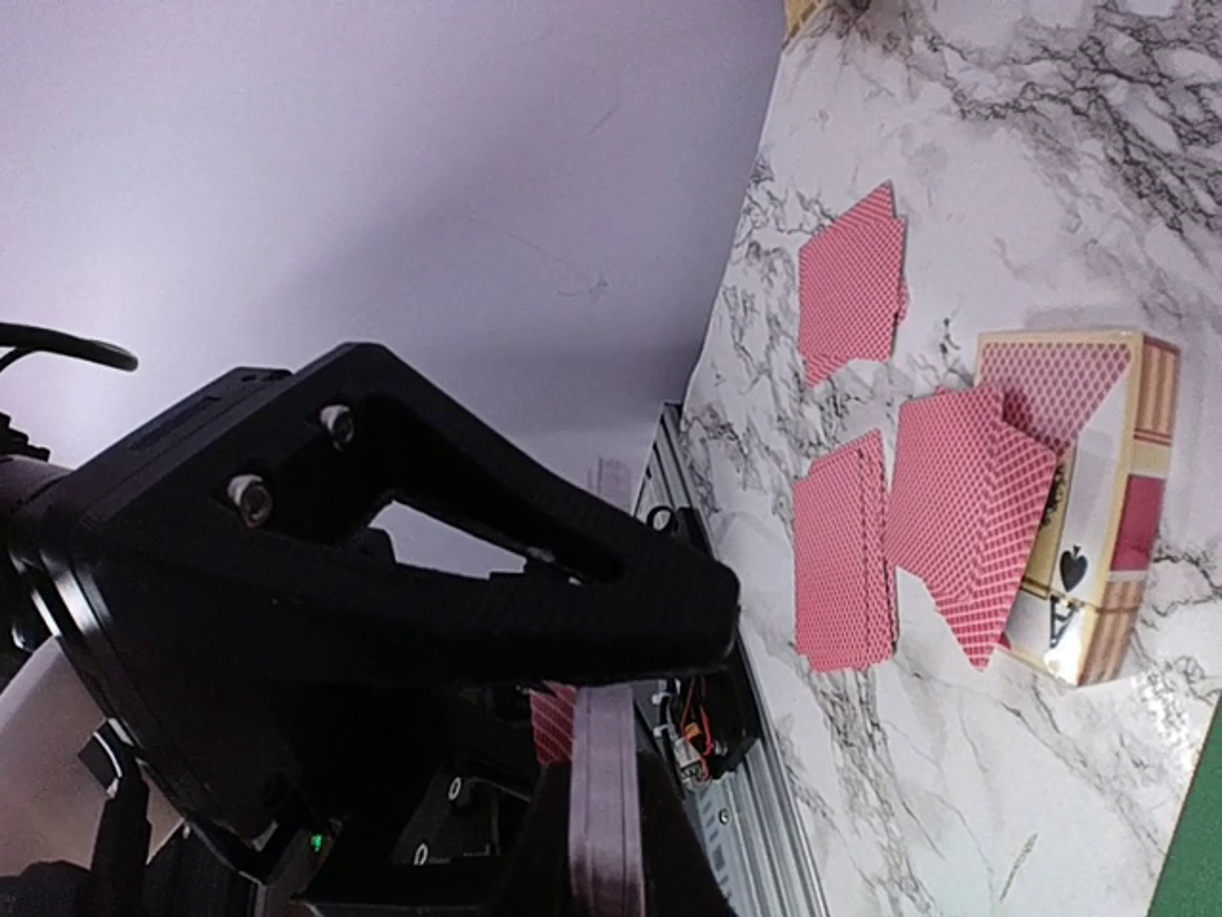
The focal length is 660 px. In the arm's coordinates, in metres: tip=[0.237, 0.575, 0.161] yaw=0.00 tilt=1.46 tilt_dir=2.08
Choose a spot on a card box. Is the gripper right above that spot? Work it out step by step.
Card box: pixel (1098, 554)
Where the gripper would land: (602, 786)
Offset right in the image ≈ 0.014 m
Offset up in the image ≈ 0.040 m
Image right, in the arm's axes = (cos(yaw), sin(yaw)) = (cos(0.00), sin(0.00)) = (1.000, 0.000)
Image up, in the arm's axes = (-sin(yaw), cos(yaw)) = (0.000, 1.000)
Move = offset right × image right + offset up × image up = 0.014 × (1.000, 0.000) + 0.040 × (0.000, 1.000) = (0.014, 0.040) m
Target = tip + move = (0.237, 0.575) + (0.014, 0.040) = (0.251, 0.615) m
Distance to move = √(0.014² + 0.040²) = 0.042 m
Lined up (within 0.02 m)? 0.042 ≥ 0.02, so no
